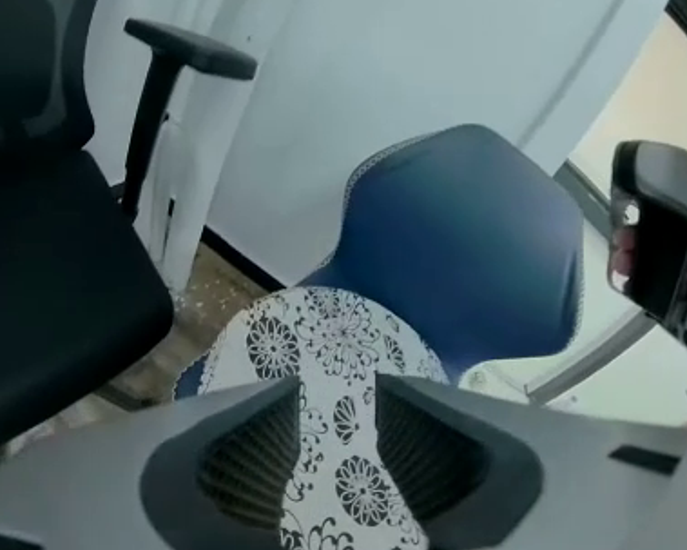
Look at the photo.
[request] Is point (x=443, y=64) less than 80cm away from where the picture was taken? Return a boolean.
[reply] true
[request] Is the distance from the camera to point (x=358, y=186) smaller than the distance from the camera to point (x=318, y=460)? Return a boolean.
[reply] false
[request] How far do you reckon point (x=435, y=264) is from point (x=512, y=184)? Give it in cm. Roughly is fine.
[reply] 19cm
[request] Which one's further back, point (x=372, y=51) or point (x=512, y=184)?
[reply] point (x=372, y=51)
[request] depth from camera for point (x=435, y=264)
Give it in cm. Roughly is fine.
[reply] 45cm
[request] Estimate, in the real 3D scene, the distance from point (x=318, y=460) to point (x=443, y=64). Give it in cm. Roughly is fine.
[reply] 73cm
[request] Along the viewing direction, how far away is point (x=582, y=231)? Give it in cm. Roughly is fine.
[reply] 40cm
[request] What distance is there between point (x=582, y=231) and point (x=358, y=186)? Give it in cm. Roughly is fine.
[reply] 41cm
